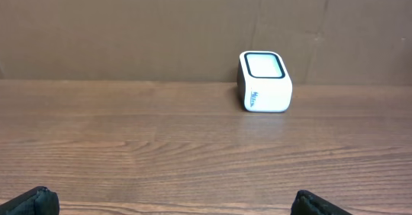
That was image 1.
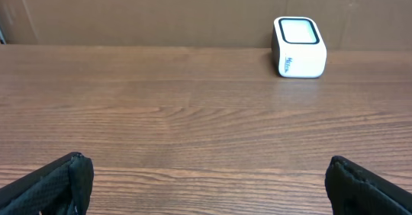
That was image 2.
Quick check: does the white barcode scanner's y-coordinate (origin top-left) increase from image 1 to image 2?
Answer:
No
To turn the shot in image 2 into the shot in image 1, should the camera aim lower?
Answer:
No
